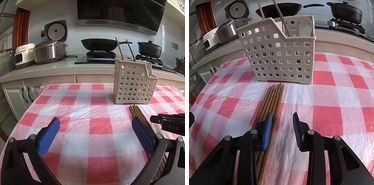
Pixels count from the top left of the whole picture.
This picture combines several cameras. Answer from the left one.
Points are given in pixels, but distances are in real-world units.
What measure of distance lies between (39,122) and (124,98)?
28.0 centimetres

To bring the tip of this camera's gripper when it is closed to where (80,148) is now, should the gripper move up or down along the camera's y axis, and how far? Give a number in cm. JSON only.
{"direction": "down", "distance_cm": 8.0}

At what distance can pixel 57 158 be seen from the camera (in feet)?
0.427

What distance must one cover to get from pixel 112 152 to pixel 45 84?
0.494 m

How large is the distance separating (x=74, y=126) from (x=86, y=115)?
5.3 centimetres

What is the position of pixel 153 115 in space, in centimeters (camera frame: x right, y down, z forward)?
(15.4, 5.9, 17.7)

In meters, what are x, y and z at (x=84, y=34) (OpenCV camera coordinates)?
(-0.091, -0.650, 0.822)

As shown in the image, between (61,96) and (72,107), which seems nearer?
(72,107)

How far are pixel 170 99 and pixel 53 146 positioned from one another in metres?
0.495

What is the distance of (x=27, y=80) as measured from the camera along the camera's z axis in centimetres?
46.1

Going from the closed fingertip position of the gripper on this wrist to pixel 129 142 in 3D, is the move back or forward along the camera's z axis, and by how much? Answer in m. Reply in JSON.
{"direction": "forward", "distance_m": 0.032}

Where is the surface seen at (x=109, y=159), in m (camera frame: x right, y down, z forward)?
(0.030, 0.129, 0.131)

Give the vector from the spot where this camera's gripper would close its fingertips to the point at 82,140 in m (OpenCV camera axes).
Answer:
(-0.028, 0.070, 0.046)

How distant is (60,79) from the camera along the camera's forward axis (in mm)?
459

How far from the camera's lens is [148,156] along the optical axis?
0.392ft

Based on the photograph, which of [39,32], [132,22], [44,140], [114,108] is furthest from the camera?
[39,32]

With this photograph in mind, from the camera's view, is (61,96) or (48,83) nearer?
(61,96)

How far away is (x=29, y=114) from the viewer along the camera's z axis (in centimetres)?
24.0

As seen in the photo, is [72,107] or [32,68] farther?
[32,68]

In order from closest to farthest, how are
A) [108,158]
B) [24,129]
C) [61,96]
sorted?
[108,158]
[24,129]
[61,96]

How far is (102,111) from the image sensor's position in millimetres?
266

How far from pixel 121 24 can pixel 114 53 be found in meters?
0.454

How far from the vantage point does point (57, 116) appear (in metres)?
0.244

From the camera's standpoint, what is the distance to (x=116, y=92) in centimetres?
28.9

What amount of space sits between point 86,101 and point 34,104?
21.1 cm

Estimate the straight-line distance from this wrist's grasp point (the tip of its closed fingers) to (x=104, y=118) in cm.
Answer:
11.6

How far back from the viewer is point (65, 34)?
73.8 centimetres
